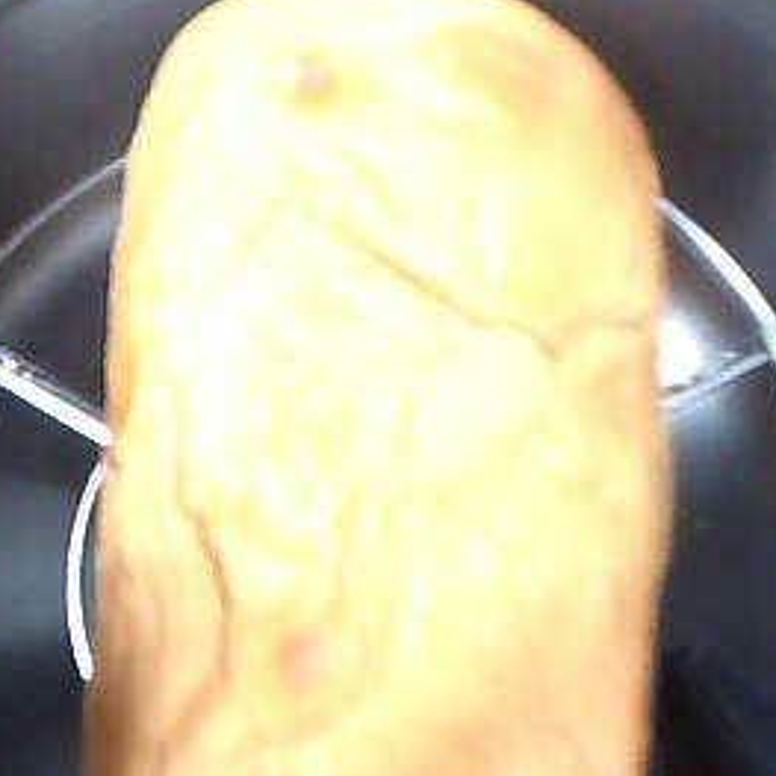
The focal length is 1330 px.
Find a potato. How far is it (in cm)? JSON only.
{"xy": [370, 491], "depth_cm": 9.9}
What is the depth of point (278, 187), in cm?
10.4
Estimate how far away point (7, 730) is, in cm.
17.3
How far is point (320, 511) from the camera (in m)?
0.099
